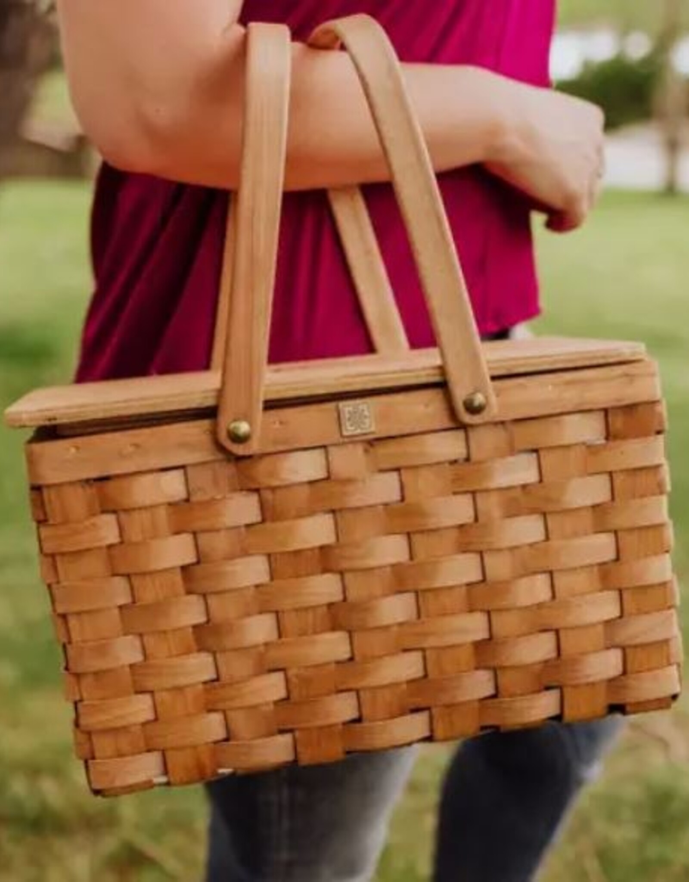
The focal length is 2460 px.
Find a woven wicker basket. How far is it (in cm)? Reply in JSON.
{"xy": [352, 509], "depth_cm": 148.1}
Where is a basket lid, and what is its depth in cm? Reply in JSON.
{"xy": [304, 381], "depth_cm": 145.6}
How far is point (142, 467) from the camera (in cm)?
144.8
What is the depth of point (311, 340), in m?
1.575
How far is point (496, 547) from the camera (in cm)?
151.0
